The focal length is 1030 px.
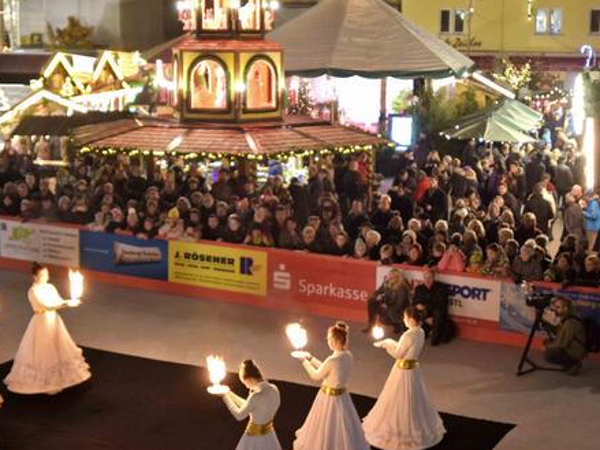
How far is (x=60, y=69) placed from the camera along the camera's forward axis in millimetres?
27420

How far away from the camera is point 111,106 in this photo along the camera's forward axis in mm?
29793

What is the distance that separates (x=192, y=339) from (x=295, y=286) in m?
2.25

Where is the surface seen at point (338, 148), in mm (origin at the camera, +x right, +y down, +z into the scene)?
(688, -1381, 18581)

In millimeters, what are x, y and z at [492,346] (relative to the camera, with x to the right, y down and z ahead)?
(2902, 1829, 15593)

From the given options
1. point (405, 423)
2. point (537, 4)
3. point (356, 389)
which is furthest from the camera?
point (537, 4)

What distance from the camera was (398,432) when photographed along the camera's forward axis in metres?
11.6

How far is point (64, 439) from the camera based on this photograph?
11.9 meters

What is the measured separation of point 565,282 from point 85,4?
34.8m

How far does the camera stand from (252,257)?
17.6 meters

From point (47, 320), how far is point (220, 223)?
18.4ft

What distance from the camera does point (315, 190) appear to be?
21885 millimetres

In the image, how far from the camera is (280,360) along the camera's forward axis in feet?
49.1

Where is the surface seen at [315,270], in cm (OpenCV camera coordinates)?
(25, 74, 1706)

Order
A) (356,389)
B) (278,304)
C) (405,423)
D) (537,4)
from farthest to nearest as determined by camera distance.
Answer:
1. (537,4)
2. (278,304)
3. (356,389)
4. (405,423)

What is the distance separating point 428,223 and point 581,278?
4.10 m

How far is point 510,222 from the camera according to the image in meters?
17.7

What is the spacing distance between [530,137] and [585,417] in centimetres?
1543

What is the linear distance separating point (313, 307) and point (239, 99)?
154 inches

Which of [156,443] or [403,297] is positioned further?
[403,297]

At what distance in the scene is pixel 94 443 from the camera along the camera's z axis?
38.7 ft

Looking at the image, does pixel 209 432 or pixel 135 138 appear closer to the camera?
pixel 209 432

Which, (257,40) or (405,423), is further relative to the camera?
(257,40)
